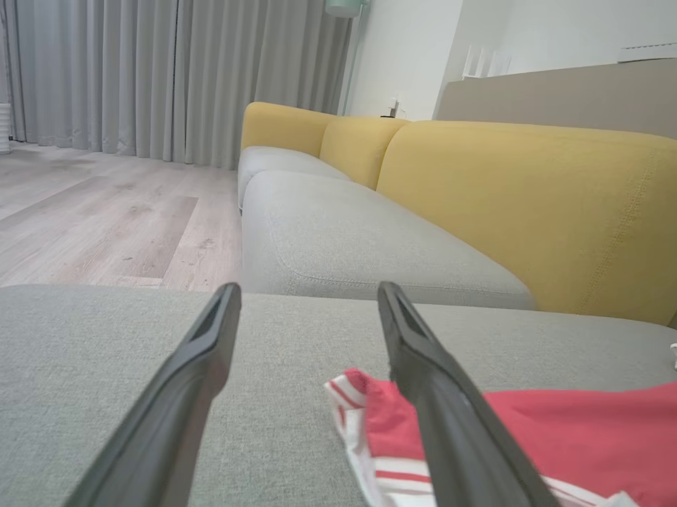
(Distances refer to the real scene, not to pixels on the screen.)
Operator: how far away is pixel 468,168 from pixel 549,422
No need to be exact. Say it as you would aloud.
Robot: thirty-six inches
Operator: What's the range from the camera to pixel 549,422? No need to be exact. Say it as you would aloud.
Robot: ten inches
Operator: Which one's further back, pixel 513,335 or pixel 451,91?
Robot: pixel 451,91
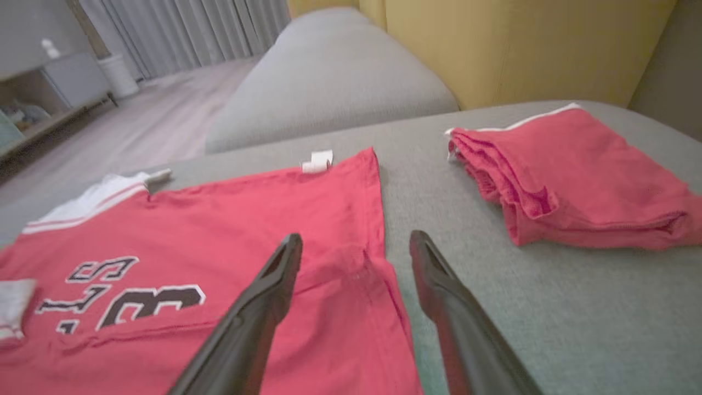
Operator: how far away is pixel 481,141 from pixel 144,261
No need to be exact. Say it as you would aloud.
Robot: twelve inches
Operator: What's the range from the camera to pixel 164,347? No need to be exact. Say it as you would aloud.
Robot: six inches
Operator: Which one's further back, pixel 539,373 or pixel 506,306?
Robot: pixel 506,306
